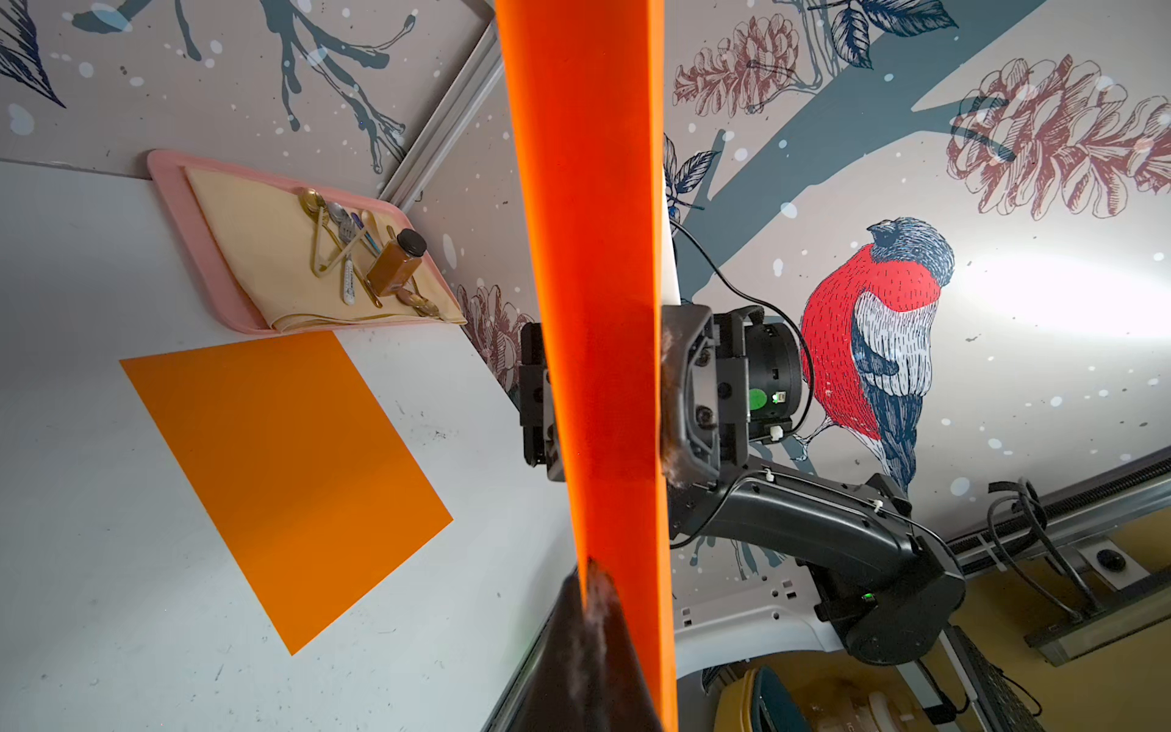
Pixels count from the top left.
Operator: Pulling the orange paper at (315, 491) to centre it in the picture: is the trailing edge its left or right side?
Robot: left
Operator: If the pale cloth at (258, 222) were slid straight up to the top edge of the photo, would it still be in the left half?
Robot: yes
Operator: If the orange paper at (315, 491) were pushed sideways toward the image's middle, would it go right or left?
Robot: right
